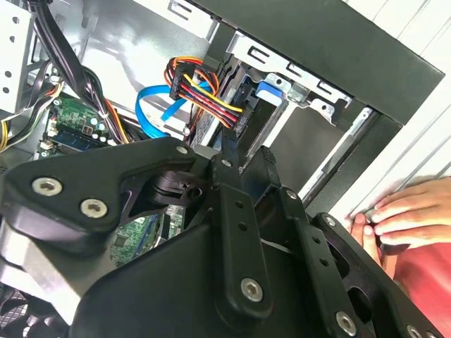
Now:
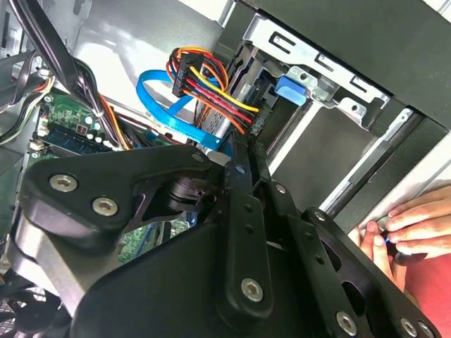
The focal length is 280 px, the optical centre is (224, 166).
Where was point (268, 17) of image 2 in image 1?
[246, 34]
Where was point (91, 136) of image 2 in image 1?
[96, 136]
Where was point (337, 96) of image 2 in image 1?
[309, 97]
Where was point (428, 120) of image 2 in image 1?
[384, 117]
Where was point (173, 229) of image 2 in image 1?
[172, 223]
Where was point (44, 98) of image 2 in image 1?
[53, 102]
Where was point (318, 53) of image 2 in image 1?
[289, 62]
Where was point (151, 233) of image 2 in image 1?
[152, 226]
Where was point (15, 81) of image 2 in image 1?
[30, 87]
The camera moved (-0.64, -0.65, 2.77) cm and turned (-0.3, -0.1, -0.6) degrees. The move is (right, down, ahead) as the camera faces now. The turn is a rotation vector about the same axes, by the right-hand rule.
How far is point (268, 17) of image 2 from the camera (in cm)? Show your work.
Match in image 1: (246, 34)
Lens distortion: small
With the camera's turn undone = (246, 34) rotated by (0.3, 0.1, 0.6) degrees = (248, 32)
Shift in x = 248 - 268 = -20 px
Pixels from centre = 248 - 224 = 24 px
Depth = (focal length · move right - pixels from centre · move ahead) / shift = (280 · (-0.64) - 24 · 2.77) / (-20) = (-179.2 - 66.48) / (-20) = -245.68 / (-20) = 12.3 cm
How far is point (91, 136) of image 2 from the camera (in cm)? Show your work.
Match in image 1: (96, 136)
Lens distortion: small
With the camera's turn undone = (96, 136) rotated by (0.3, 0.1, 0.6) degrees = (97, 133)
Shift in x = 97 - 91 = 6 px, too small to triangulate
Depth by eye ≈ 29.6 cm
